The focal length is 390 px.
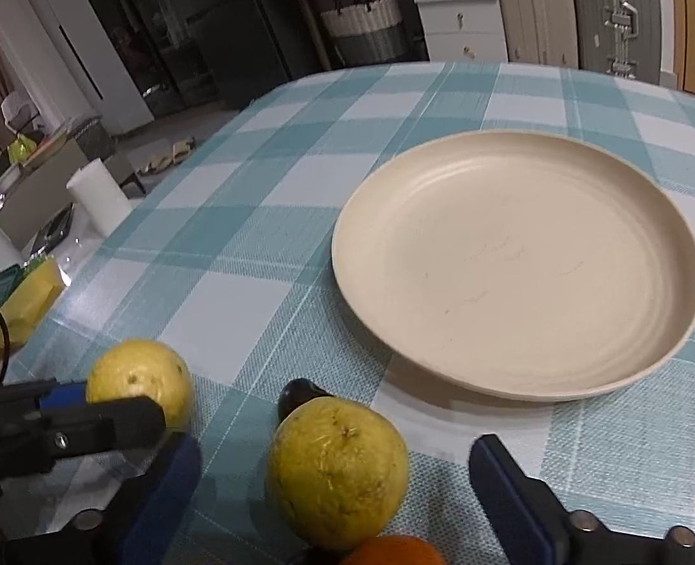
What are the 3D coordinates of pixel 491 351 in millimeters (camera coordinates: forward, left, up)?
(160, -63, -29)

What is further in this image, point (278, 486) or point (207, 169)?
point (207, 169)

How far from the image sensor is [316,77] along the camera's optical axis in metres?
0.545

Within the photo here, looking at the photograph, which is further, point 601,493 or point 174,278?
point 174,278

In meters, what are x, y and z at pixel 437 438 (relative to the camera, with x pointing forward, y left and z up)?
(0.145, -0.036, -0.061)

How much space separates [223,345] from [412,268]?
0.370ft

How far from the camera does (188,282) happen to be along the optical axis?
26.2 cm

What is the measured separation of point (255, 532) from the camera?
133mm

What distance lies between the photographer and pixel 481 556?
0.351 feet

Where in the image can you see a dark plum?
[300, 394]

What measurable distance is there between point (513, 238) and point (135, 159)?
2615 millimetres

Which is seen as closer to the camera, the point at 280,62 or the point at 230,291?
the point at 230,291

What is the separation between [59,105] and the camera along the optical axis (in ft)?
7.719

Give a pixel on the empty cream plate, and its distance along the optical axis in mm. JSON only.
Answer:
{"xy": [517, 271], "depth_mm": 187}

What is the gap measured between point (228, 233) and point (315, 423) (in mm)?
211

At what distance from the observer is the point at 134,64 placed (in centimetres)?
215.9

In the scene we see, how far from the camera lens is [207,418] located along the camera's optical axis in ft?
0.586

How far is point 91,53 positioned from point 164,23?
84.4 centimetres

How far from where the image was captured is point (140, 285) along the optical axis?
0.926ft

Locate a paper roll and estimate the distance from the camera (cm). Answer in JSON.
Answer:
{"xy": [99, 201], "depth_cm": 54.1}
